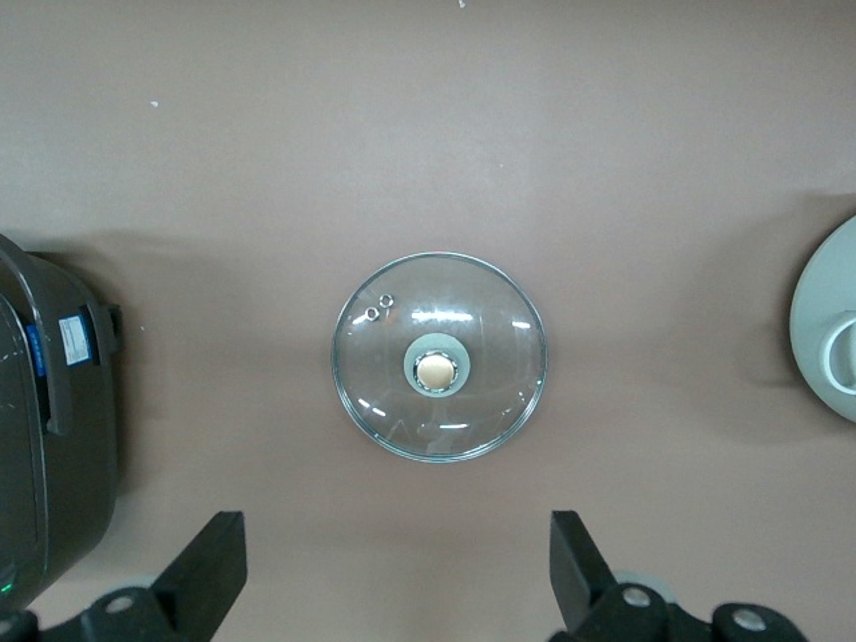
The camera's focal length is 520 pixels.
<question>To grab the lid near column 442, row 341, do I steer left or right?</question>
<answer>Right</answer>
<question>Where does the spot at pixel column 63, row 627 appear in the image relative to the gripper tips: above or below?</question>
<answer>Below</answer>
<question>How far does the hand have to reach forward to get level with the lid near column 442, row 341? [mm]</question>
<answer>390 millimeters</answer>
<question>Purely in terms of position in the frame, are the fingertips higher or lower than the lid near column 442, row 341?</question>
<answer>Lower</answer>
